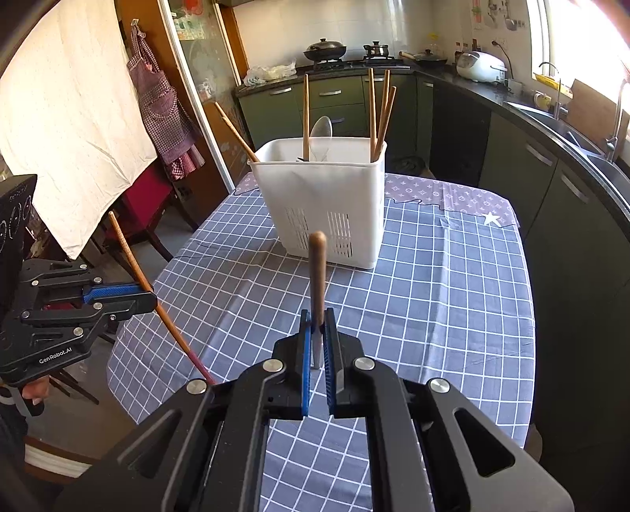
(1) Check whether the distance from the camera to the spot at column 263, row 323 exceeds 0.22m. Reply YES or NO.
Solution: YES.
